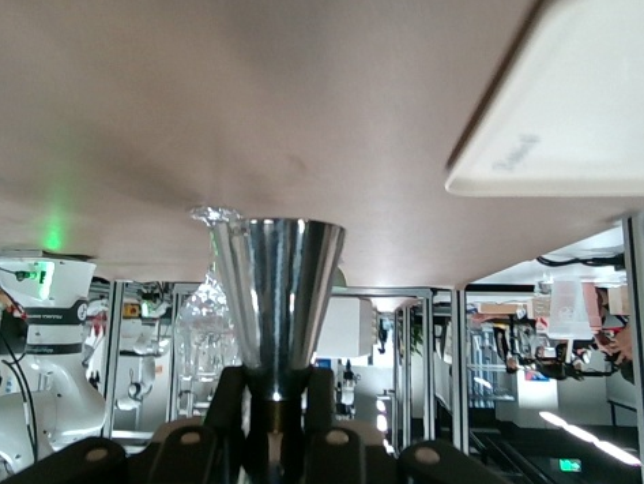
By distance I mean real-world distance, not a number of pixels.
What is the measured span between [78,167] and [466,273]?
1064mm

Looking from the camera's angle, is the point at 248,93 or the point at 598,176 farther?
the point at 598,176

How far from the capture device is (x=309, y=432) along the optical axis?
0.417 feet

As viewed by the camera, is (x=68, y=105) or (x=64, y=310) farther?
(x=64, y=310)

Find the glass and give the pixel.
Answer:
[207,322]

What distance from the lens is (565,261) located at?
105.7 cm

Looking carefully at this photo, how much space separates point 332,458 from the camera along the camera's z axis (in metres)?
0.111

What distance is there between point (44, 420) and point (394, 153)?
103.1 centimetres

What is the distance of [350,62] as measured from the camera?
261mm

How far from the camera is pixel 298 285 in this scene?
14.3 cm

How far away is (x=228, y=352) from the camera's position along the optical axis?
62.6cm

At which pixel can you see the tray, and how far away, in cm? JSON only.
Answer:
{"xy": [603, 102], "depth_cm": 30.0}

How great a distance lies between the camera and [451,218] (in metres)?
0.656

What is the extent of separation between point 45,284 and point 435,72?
1.063 meters

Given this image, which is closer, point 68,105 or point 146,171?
point 68,105

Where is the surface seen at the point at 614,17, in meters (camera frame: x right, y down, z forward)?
(0.120, -0.092, 0.213)

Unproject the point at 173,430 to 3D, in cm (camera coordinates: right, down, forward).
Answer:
(-3.5, 4.4, 12.4)

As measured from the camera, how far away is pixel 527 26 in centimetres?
22.7

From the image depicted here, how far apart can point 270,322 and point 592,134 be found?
299mm
